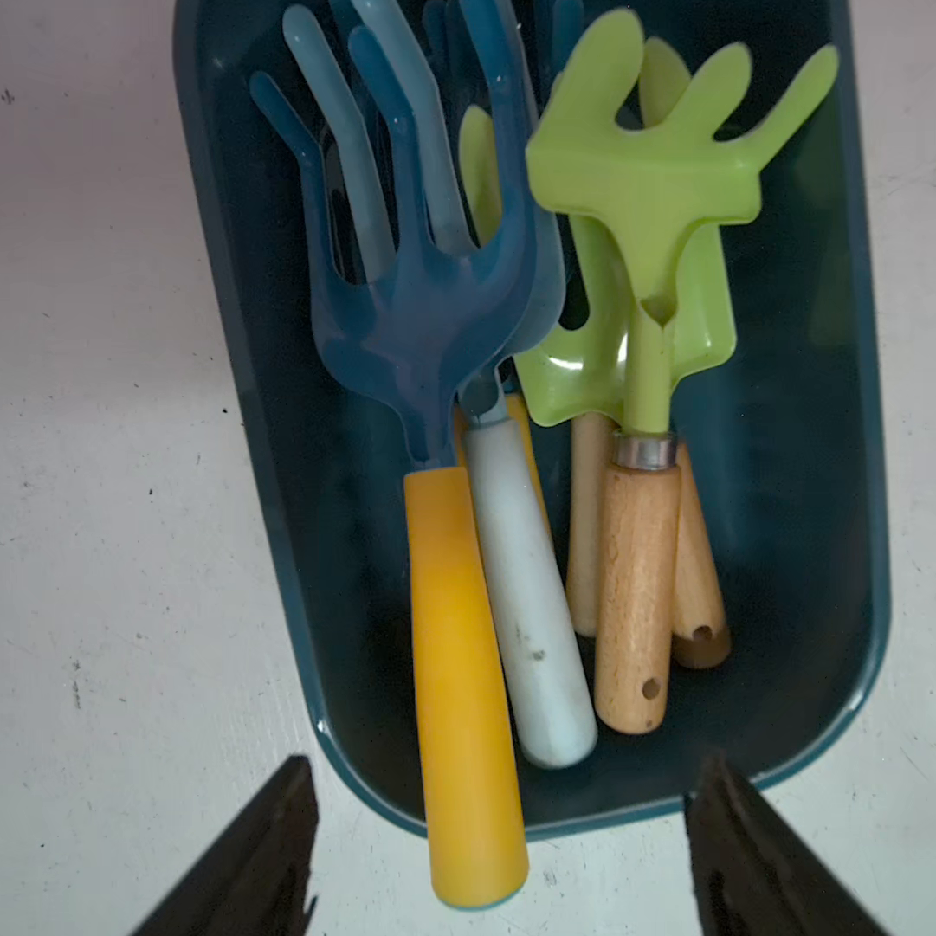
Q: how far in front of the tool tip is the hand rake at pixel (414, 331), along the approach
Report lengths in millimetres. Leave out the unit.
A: 92
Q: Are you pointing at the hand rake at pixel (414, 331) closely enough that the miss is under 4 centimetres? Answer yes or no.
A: No.
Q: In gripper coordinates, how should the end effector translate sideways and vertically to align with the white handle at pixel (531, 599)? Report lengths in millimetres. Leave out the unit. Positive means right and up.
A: 9, -23
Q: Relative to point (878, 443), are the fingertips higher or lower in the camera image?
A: Lower.
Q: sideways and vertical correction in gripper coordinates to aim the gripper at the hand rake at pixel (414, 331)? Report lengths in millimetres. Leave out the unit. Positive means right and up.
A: -23, 47
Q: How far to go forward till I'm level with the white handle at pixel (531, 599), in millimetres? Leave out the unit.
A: 74
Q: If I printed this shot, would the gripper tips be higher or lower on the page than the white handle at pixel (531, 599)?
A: Lower.
